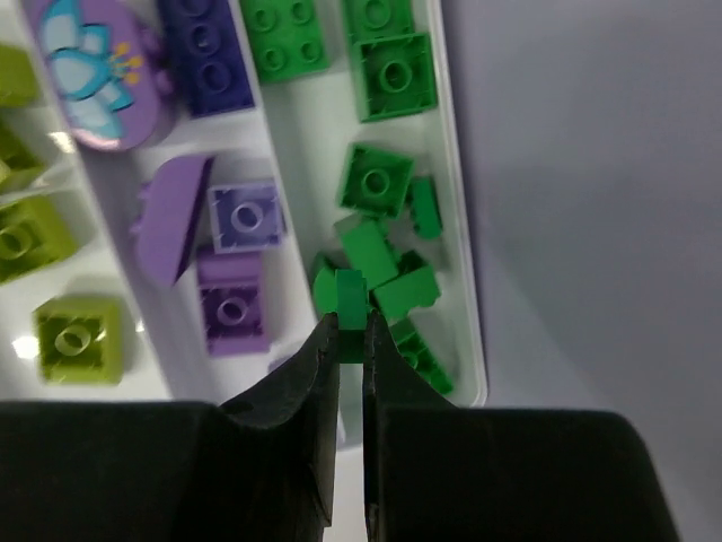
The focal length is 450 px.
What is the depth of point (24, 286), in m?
0.225
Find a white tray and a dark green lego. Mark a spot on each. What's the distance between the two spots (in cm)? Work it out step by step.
White tray: pixel (297, 134), depth ≈ 22.5 cm
Dark green lego: pixel (377, 174), depth ≈ 22.0 cm
Gap in the image plane ≈ 4.6 cm
Depth gap = 22.5 - 22.0 = 0.5 cm
Straight-line distance = √(gap in the image plane² + depth gap²) = √(4.6² + 0.5²) = 4.6 cm
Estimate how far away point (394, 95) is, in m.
0.202
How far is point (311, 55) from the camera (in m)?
0.200
